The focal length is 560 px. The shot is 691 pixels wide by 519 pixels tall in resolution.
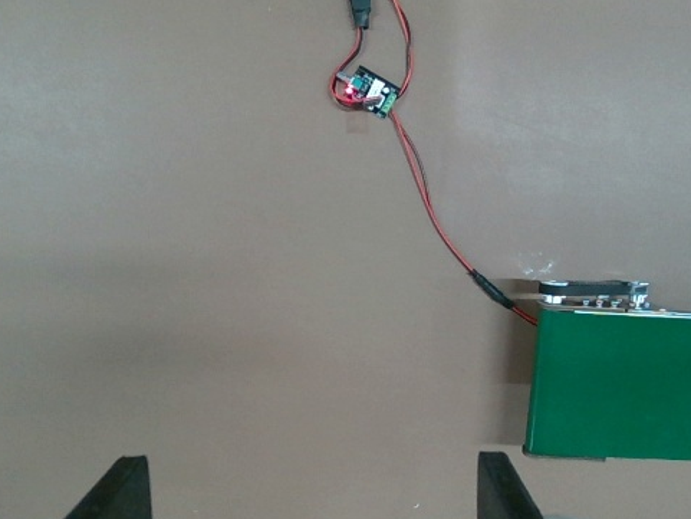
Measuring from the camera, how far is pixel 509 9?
0.56 meters

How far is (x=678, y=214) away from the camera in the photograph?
1.945 ft

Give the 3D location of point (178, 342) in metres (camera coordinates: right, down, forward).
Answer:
(-0.181, 0.091, 0.608)

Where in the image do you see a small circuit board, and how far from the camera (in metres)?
(368, 91), 0.562 metres

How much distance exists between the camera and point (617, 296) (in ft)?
1.83

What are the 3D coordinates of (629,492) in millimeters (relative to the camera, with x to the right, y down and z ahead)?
(329, 269, 636)

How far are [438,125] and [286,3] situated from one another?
19.8 cm

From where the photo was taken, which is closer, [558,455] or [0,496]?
[558,455]

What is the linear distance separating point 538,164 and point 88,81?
1.556ft

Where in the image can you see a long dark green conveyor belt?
(664, 387)

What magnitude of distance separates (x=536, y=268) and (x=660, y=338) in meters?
0.14

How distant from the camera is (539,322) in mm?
547

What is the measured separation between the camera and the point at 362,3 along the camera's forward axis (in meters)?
0.55

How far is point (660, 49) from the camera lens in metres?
0.57

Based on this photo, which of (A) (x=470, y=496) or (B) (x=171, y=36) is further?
(A) (x=470, y=496)

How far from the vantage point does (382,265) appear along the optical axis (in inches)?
23.57

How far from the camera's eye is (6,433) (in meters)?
0.62

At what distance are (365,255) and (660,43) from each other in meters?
0.38

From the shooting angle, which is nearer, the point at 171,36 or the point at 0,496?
the point at 171,36
